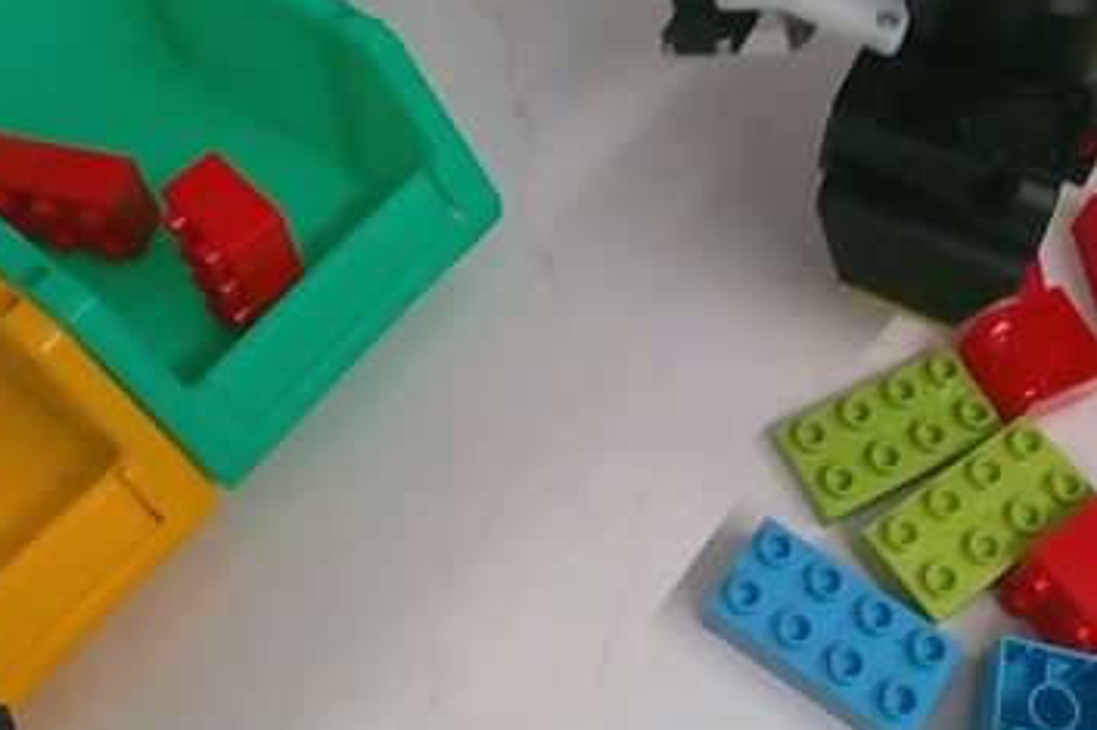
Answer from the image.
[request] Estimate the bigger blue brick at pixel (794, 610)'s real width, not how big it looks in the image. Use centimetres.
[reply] 3cm
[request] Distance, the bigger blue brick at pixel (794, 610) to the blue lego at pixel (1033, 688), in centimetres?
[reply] 7cm
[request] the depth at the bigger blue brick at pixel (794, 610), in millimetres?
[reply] 325mm
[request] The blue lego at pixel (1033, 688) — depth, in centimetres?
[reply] 33cm
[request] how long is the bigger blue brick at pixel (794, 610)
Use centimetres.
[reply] 6cm
